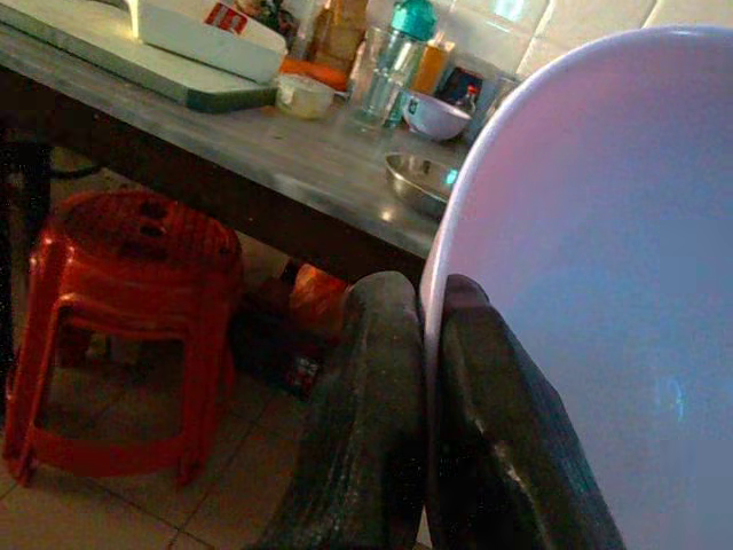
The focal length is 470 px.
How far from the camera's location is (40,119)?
0.506 m

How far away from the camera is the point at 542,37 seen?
95.3cm

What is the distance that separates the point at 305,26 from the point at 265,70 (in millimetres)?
369

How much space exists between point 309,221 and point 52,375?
59.0 cm

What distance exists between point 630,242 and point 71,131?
55.3cm

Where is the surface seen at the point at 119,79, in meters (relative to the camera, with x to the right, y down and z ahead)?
(-0.271, -0.207, 0.511)

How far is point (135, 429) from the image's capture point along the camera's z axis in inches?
36.56

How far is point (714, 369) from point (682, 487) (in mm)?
34

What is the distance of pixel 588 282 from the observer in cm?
12.7

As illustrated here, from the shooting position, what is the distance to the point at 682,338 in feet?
0.433

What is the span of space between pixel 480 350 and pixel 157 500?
3.225 feet

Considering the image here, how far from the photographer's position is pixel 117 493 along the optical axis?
33.30 inches

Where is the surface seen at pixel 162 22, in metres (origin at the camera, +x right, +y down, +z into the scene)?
(-0.261, -0.315, 0.596)

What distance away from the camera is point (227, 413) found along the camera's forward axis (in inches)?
41.34

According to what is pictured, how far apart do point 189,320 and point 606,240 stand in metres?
0.699

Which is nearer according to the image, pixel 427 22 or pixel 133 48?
pixel 133 48

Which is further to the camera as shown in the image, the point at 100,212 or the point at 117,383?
the point at 117,383

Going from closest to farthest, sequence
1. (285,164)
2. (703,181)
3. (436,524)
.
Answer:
1. (436,524)
2. (703,181)
3. (285,164)

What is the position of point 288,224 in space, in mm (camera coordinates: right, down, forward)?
(-78, -44, 468)

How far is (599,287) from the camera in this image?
0.419 feet

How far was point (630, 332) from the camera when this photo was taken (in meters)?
0.130

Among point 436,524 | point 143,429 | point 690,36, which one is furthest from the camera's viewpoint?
point 143,429

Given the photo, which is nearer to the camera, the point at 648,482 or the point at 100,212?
the point at 648,482
